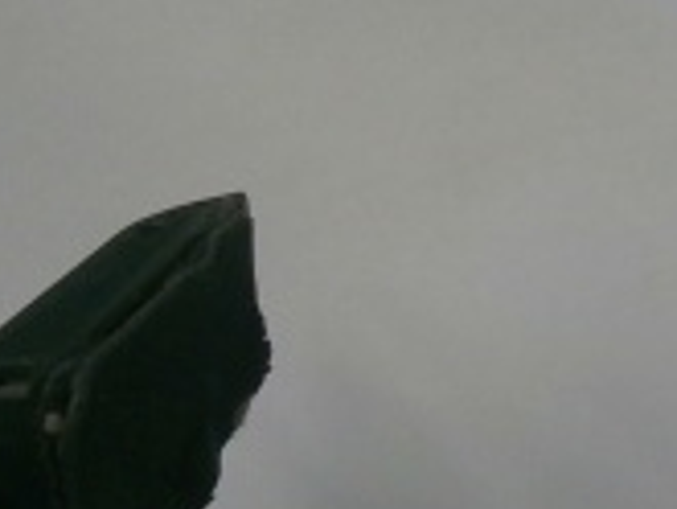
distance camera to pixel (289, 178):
0.217 meters
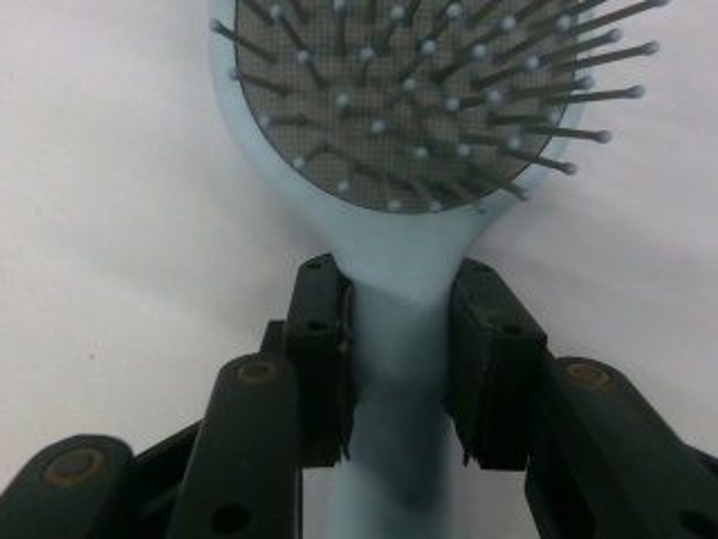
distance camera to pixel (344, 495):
0.087 meters
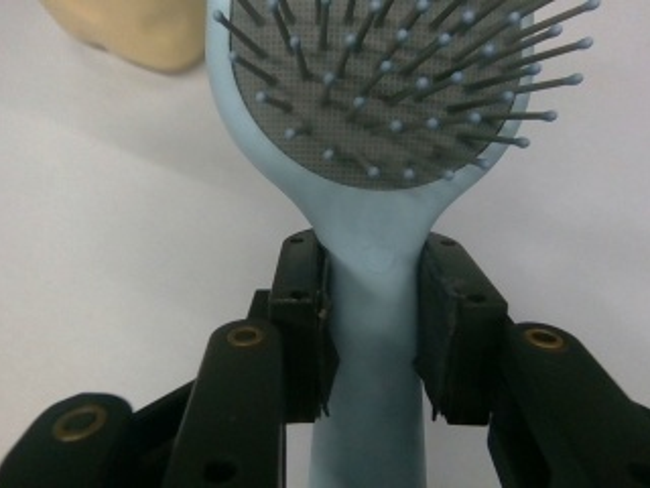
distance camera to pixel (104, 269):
0.197 meters
